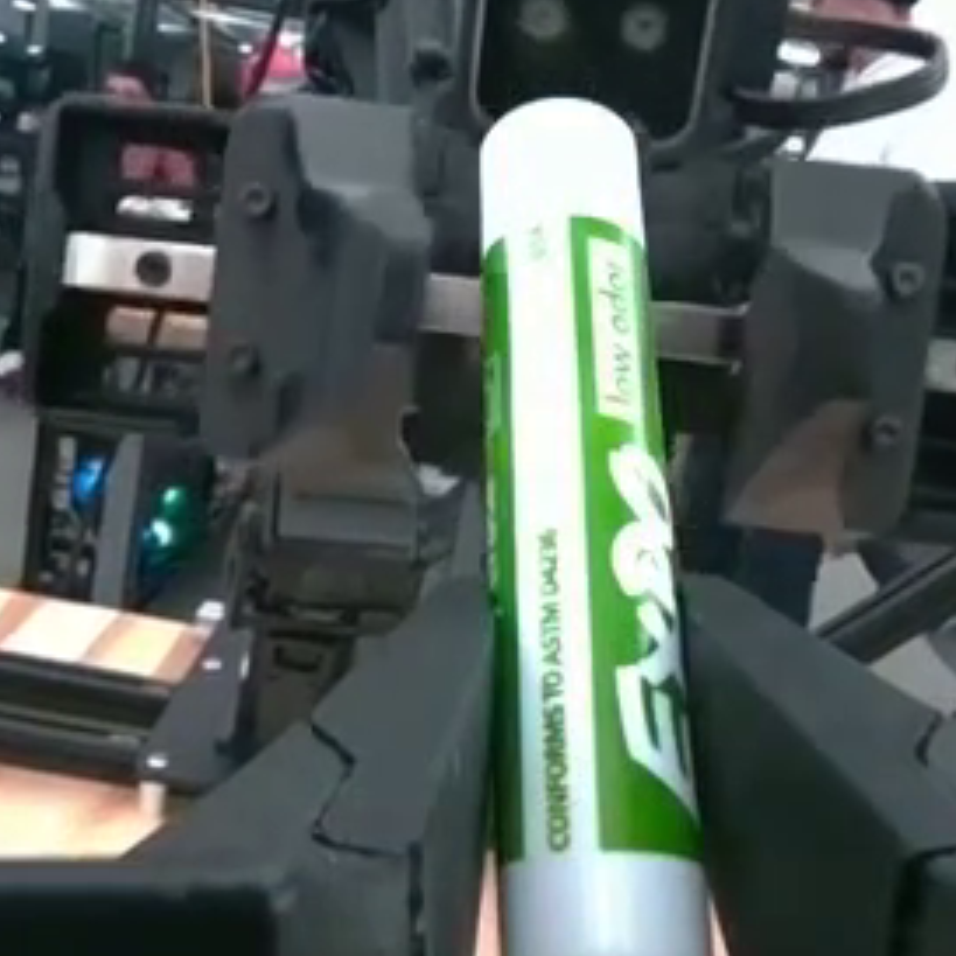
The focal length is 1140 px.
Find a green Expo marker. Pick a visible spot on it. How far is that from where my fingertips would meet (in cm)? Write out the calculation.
Where the fingertips would meet: at (592, 636), depth ≈ 11.0 cm
Green Expo marker: at (607, 933), depth ≈ 8.2 cm
Ahead = object depth - fingertip depth = 8.2 - 11.0 = -2.8 cm
Right of the fingertips ≈ -0.1 cm
Down from the fingertips ≈ 1.7 cm
Straight-line distance = √(ahead² + right² + down²) = √((-2.8)² + (-0.1)² + 1.7²) = 3.3 cm
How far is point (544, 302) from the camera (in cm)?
11.1
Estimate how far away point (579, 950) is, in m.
0.08
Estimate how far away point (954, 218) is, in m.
0.19
